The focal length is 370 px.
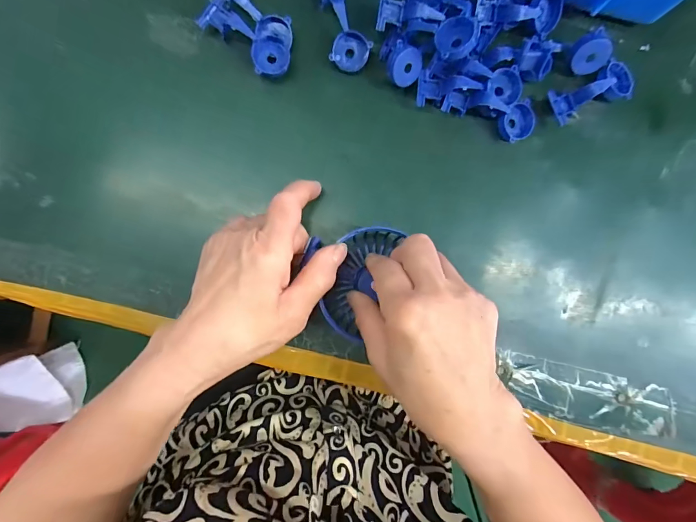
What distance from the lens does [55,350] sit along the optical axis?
0.881m

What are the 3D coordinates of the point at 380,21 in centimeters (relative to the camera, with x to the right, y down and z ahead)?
(2.6, -18.7, 29.2)

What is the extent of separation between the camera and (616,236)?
314 mm

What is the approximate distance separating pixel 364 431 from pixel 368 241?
0.574 ft

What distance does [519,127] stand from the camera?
0.310m

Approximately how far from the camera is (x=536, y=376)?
316 millimetres

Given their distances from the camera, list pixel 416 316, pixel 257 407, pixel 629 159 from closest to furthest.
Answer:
pixel 416 316 < pixel 629 159 < pixel 257 407

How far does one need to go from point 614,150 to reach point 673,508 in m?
0.732

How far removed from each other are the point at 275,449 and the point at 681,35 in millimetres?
486

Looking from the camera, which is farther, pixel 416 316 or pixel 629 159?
pixel 629 159

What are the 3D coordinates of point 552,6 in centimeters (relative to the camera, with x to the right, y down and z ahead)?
(16.5, -20.5, 30.0)

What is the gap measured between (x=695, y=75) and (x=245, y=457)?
0.491 meters

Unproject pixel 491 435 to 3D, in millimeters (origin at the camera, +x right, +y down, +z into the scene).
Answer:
(85, 103, 222)

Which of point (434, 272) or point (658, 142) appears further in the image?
point (658, 142)

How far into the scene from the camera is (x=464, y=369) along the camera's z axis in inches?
8.61

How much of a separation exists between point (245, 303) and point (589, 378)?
290 mm

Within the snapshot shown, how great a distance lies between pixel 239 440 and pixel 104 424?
126 millimetres

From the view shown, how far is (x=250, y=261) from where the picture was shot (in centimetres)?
22.7

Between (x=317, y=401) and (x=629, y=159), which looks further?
(x=317, y=401)

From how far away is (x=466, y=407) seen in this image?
213mm

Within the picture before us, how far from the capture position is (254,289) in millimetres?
225

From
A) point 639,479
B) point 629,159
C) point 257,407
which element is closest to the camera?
point 629,159

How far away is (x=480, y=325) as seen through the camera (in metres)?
0.234
